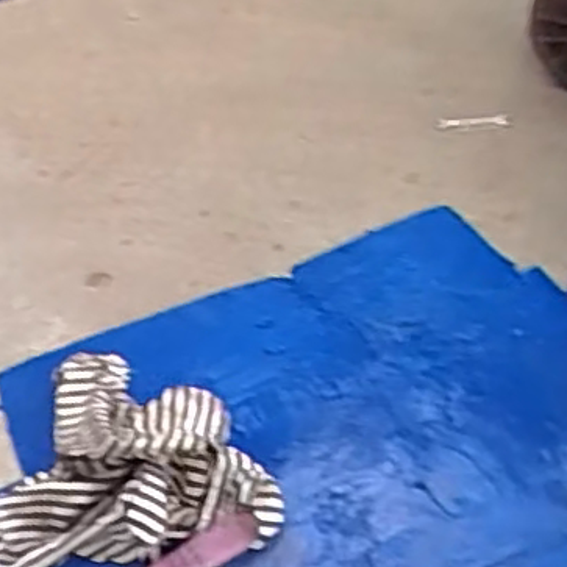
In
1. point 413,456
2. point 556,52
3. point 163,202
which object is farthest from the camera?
point 556,52

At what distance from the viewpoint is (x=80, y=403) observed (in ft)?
3.51

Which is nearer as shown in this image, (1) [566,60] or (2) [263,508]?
(2) [263,508]

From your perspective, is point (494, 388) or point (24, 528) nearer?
point (24, 528)

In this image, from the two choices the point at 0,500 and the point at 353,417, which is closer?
the point at 0,500

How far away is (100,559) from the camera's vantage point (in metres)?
0.98

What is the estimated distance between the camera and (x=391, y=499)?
1054 millimetres

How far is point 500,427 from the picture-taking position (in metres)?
1.12

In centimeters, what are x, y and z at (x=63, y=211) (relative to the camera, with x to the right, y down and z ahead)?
(-41.5, -13.5, 170.3)

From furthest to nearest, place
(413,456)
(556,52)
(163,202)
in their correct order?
(556,52)
(163,202)
(413,456)

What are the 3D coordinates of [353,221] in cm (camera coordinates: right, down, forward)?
(12.6, -11.2, 168.9)

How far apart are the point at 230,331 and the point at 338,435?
210mm

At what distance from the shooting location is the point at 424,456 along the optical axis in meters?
1.09

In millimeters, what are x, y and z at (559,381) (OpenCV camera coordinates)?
(341, 123, 1161)

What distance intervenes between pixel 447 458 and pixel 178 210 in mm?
753

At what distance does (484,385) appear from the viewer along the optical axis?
3.809 feet

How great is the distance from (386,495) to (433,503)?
5.3 cm

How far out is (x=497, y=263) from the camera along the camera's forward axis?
130.6 cm

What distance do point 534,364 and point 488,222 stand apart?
0.58m

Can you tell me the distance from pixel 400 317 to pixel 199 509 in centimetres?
39.1

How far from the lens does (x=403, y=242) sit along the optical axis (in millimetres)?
1311

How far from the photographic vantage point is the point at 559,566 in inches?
38.30

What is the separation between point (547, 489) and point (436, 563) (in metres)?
0.16
